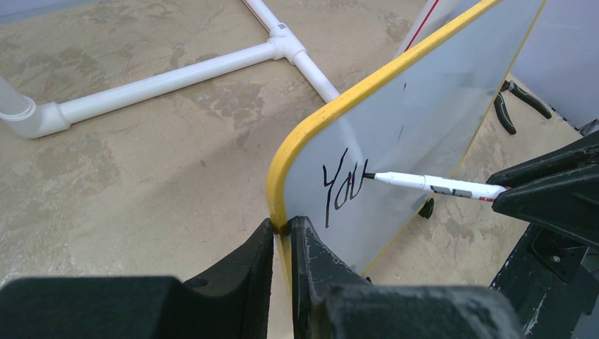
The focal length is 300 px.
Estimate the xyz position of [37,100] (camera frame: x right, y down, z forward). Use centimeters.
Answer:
(-33.7, -9.0, 37.9)

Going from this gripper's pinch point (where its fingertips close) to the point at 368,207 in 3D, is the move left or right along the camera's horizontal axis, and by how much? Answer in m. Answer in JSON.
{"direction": "right", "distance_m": 0.055}

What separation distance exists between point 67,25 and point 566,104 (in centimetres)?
93.3

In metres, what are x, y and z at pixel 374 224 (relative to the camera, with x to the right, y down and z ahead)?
(0.060, 0.045, 0.262)

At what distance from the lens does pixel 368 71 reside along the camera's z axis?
538 millimetres

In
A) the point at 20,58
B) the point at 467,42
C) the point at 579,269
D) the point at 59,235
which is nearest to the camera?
the point at 467,42

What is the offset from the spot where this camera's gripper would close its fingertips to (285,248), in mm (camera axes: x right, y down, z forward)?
(-1, 13, -1)

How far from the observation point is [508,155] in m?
0.528

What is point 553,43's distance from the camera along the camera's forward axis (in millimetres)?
606

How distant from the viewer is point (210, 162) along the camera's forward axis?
39.5cm

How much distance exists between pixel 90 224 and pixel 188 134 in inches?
6.05

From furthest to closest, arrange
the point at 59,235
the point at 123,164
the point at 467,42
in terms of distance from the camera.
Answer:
the point at 123,164
the point at 59,235
the point at 467,42

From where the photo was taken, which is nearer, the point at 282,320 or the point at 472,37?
the point at 472,37

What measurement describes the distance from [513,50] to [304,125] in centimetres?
29.5

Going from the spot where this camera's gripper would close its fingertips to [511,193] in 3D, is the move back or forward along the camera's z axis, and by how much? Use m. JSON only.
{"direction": "forward", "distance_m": 0.019}

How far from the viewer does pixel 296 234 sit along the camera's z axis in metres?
0.119

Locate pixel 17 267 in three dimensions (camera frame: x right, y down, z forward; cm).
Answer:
(-28.6, 9.5, 30.0)

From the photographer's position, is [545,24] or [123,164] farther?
[545,24]

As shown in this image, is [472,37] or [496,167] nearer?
[472,37]

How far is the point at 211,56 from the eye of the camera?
474mm

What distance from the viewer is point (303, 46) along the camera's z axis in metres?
0.486

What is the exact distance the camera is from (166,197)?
1.189 feet

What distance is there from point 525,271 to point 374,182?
377mm

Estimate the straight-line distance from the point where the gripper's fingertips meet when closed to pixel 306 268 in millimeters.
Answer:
62

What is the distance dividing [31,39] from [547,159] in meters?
0.597

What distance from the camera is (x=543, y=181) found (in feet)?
0.532

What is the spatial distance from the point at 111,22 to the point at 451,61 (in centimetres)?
49.9
